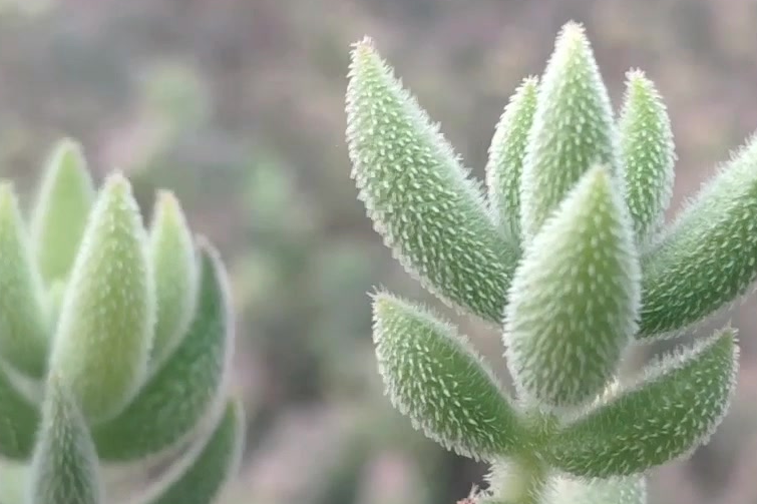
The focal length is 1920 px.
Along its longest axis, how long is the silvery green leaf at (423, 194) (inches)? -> 0.6 inches
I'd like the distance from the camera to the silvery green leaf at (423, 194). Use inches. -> 3.5 inches
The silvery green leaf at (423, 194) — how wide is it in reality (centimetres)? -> 0.5 centimetres
